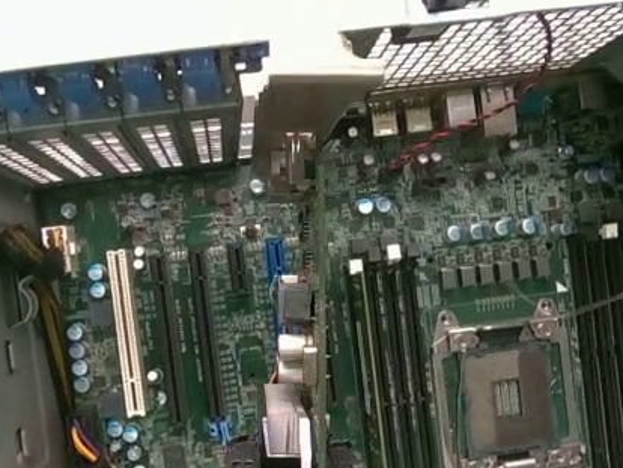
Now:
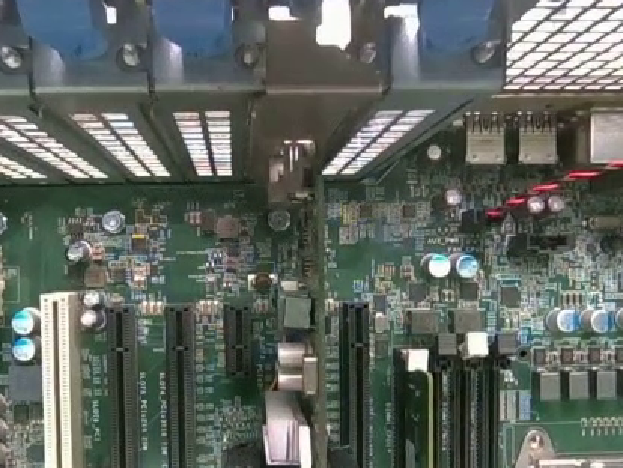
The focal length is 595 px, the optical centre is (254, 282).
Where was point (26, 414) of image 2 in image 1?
[101, 336]
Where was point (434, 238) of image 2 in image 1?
[361, 189]
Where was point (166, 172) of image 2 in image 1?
[181, 163]
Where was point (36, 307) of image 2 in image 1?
[102, 262]
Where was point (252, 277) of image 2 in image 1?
[242, 228]
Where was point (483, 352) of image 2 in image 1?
[398, 257]
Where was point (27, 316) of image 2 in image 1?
[98, 268]
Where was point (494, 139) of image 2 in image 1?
[389, 119]
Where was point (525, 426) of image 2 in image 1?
[438, 309]
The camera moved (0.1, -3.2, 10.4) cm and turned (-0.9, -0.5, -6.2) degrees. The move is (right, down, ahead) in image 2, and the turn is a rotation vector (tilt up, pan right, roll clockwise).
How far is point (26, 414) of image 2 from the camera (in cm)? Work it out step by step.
Match in image 1: (101, 336)
Lens distortion: small
With the camera's turn undone = (101, 336) rotated by (0.9, 0.5, 6.2) degrees = (102, 310)
Parallax in y = 310 - 414 = -104 px
Pixels from centre = 310 - 282 = 28 px
Depth = (focal length × move down - pixels from centre × move ahead) / parallax = (595 × (-3.2) - 28 × 10.4) / (-104) = (-1904 - 291.2) / (-104) = -2195.2 / (-104) = 21.1 cm
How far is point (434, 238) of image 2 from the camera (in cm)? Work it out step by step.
Match in image 1: (361, 189)
Lens distortion: small
With the camera's turn undone = (361, 189) rotated by (0.9, 0.5, 6.2) degrees = (377, 192)
Parallax in x = 377 - 434 = -57 px
Pixels from centre = 377 - 254 = 123 px
Depth = (focal length × move right - pixels from centre × move ahead) / parallax = (595 × 0.1 - 123 × 10.4) / (-57) = (59.5 - 1279.2) / (-57) = -1219.7 / (-57) = 21.4 cm
